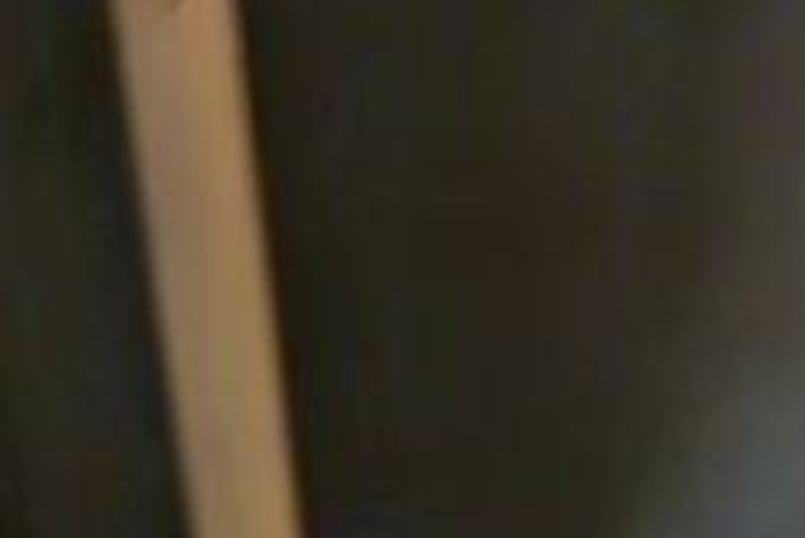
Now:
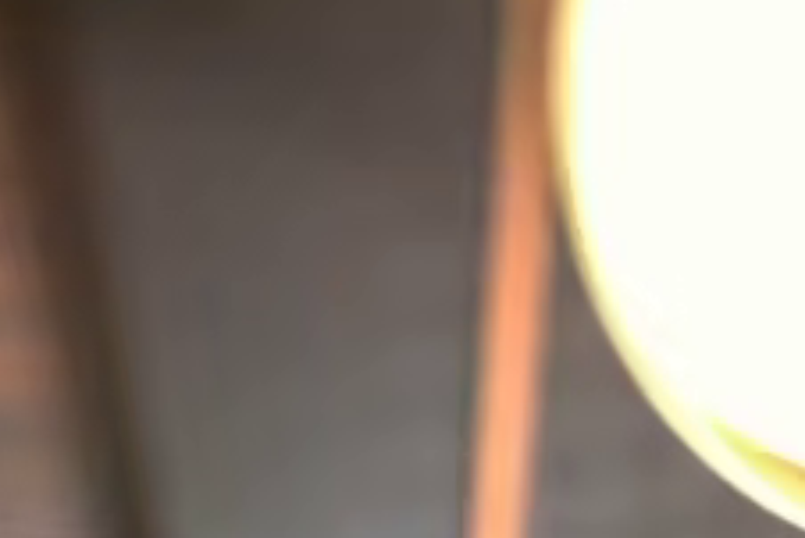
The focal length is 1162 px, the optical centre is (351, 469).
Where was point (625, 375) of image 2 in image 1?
out of view
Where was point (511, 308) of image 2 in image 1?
out of view
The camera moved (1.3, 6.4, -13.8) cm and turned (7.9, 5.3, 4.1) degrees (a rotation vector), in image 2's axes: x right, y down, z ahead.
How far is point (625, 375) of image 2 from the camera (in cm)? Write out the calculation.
Same point in image 1: out of view, so can't triangulate
Depth by eye ≈ 23.9 cm
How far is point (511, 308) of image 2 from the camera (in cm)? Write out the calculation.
Same point in image 1: out of view, so can't triangulate
Depth by eye ≈ 23.3 cm
